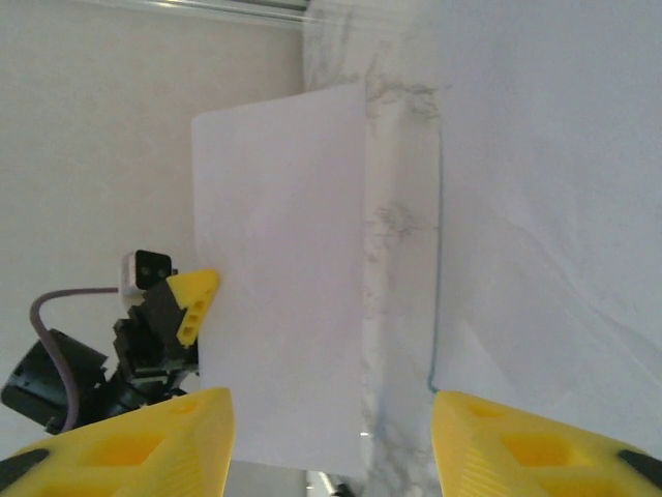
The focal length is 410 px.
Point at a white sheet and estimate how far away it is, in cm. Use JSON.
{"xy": [279, 165], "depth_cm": 31.4}
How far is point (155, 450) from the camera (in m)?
0.064
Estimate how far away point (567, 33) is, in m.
0.202
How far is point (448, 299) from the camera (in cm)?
31.2
